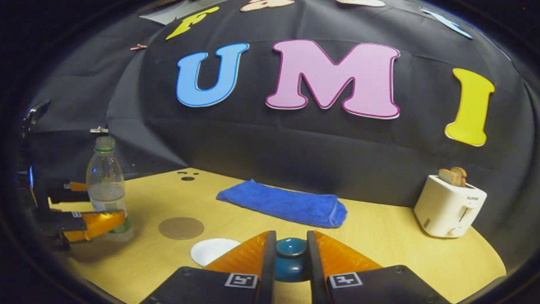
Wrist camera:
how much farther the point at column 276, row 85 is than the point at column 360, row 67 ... 4.5 inches.
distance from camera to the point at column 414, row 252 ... 7.9 inches.
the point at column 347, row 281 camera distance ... 2.0 inches.
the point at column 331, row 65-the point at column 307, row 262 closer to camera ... The point at column 307, row 262.
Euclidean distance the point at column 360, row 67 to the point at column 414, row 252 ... 21.2 inches.
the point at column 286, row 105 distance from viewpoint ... 19.5 inches.
